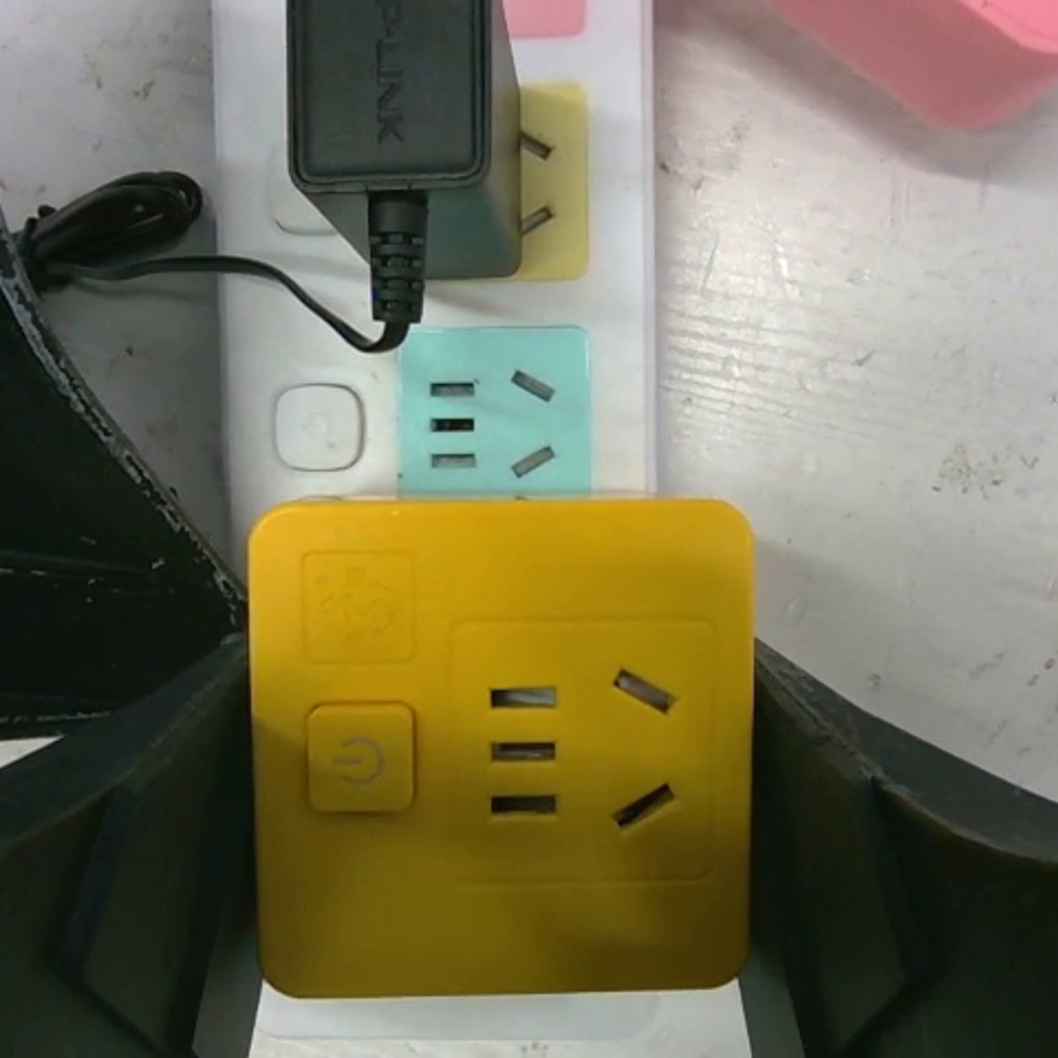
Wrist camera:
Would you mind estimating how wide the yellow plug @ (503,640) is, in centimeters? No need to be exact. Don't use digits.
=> Six centimetres
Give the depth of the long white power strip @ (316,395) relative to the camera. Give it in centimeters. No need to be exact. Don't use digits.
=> Seventeen centimetres
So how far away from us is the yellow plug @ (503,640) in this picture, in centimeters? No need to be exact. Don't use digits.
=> Eleven centimetres
